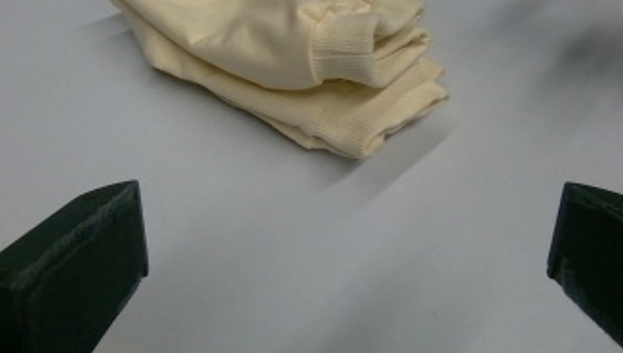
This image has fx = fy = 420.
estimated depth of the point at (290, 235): 8 in
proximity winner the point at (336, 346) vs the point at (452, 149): the point at (336, 346)
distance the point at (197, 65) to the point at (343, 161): 4 in
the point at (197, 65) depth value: 9 in
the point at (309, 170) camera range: 9 in
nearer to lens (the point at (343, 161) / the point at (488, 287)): the point at (488, 287)
